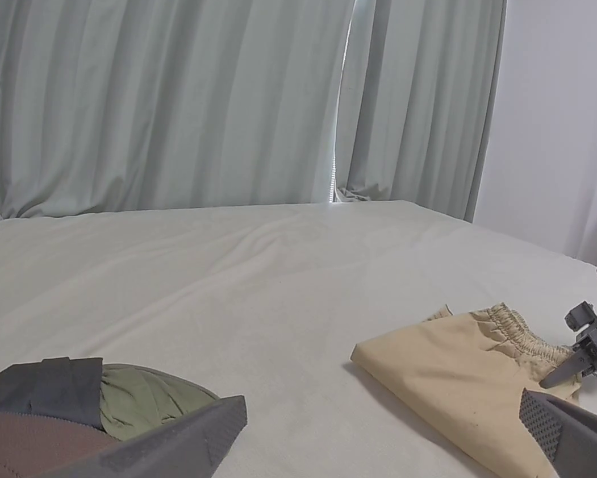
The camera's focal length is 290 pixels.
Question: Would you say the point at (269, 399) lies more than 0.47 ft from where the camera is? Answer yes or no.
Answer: yes

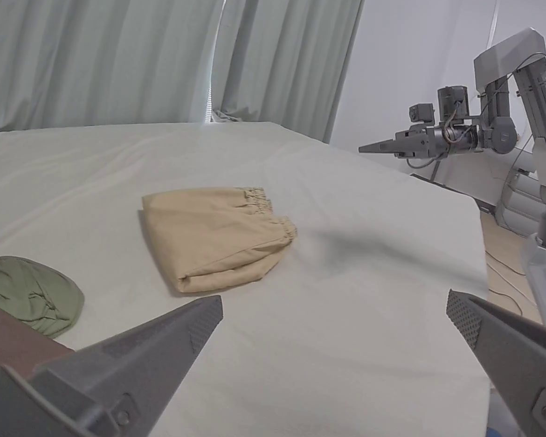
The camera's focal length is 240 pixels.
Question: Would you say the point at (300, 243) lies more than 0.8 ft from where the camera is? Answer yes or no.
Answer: yes

